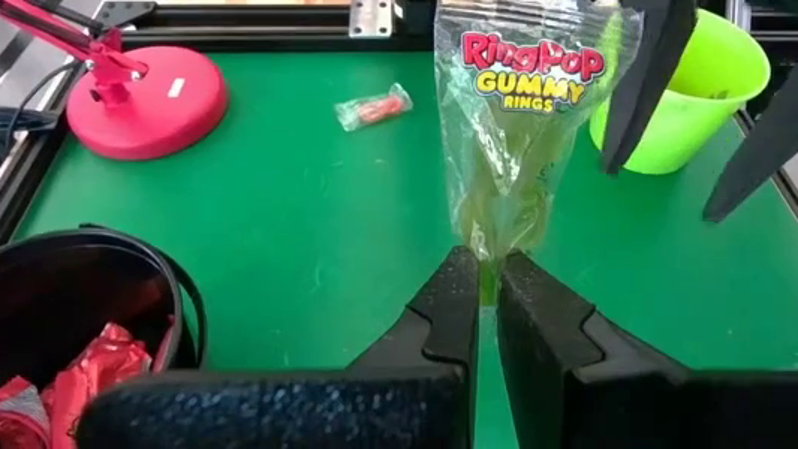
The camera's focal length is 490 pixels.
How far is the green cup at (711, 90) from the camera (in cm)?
45.5
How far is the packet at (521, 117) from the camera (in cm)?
9.3
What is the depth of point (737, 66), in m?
0.457
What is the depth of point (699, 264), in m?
0.432
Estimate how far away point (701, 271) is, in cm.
42.7
